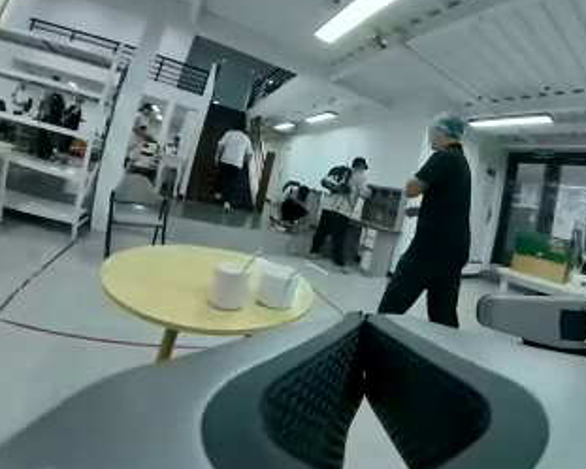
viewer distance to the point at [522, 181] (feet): 14.6
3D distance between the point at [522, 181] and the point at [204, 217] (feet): 19.6
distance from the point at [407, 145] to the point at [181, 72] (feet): 26.6
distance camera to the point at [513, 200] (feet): 15.2
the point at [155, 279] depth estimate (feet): 2.6
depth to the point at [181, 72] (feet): 27.8
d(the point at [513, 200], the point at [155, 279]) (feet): 20.3
